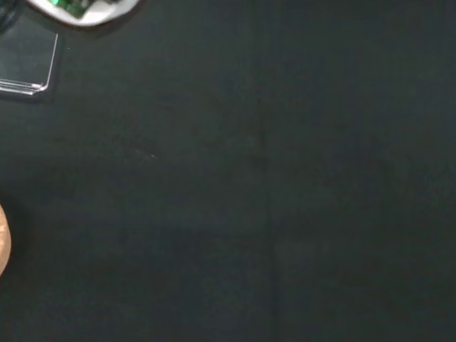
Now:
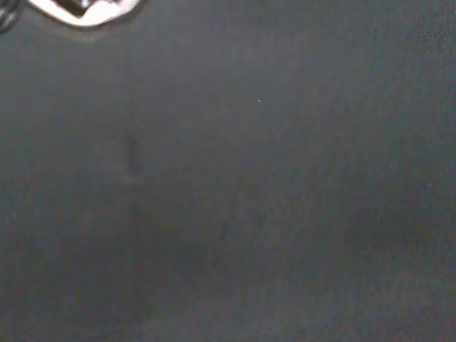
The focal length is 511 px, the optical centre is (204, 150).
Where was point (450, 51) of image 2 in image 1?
[443, 107]
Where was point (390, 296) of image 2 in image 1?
[407, 230]
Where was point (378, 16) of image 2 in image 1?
[400, 84]
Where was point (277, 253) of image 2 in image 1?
[343, 198]
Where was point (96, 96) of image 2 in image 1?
[246, 106]
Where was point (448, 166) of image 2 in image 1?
[441, 168]
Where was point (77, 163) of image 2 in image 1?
[237, 137]
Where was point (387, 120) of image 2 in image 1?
[406, 139]
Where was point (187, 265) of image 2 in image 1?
[295, 196]
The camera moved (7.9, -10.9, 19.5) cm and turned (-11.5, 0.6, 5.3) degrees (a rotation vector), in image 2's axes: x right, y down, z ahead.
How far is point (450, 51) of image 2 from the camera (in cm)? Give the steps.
In image 1: (443, 107)
Lens distortion: small
Without the rotation = (443, 107) rotated by (11.5, -0.6, -5.3) degrees = (436, -22)
Parallax in y = -22 - 51 = -73 px
Pixels from centre = -22 - 150 = -172 px
Depth = (focal length · move down - pixels from centre · move ahead) / parallax = (511 · (-10.9) - (-172) · 19.5) / (-73) = (-5569.9 - (-3354)) / (-73) = -2215.9 / (-73) = 30.4 cm
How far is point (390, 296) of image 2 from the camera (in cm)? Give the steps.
In image 1: (407, 230)
Lens distortion: small
Without the rotation = (407, 230) rotated by (11.5, -0.6, -5.3) degrees = (401, 108)
Parallax in y = 108 - 296 = -188 px
Pixels from centre = 108 - 150 = -42 px
Depth = (focal length · move down - pixels from centre · move ahead) / parallax = (511 · (-10.9) - (-42) · 19.5) / (-188) = (-5569.9 - (-819)) / (-188) = -4750.9 / (-188) = 25.3 cm
